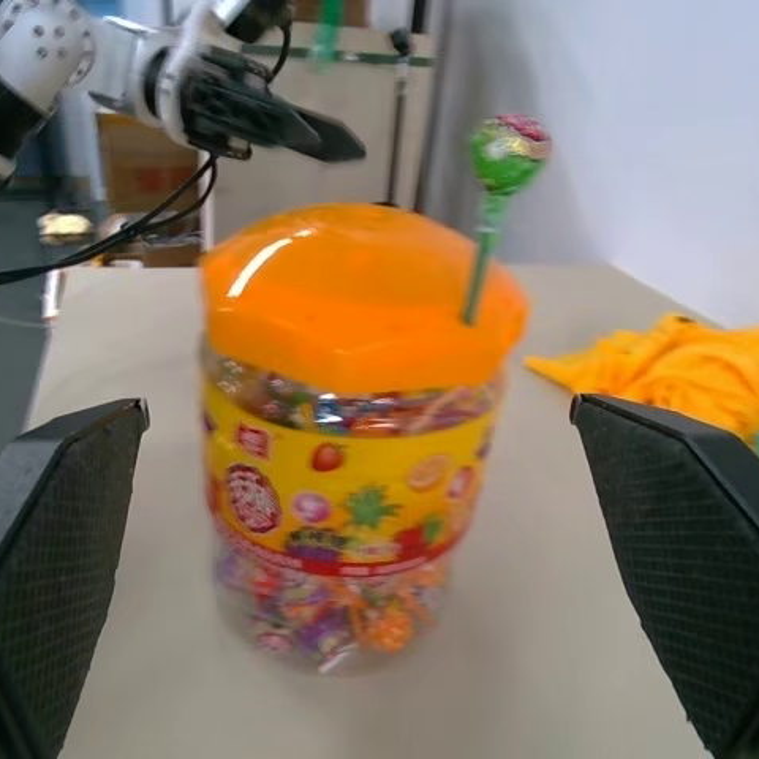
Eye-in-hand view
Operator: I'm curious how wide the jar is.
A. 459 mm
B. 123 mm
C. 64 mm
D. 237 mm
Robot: B
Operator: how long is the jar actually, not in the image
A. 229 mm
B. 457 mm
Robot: A
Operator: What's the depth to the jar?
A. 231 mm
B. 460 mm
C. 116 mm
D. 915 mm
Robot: A
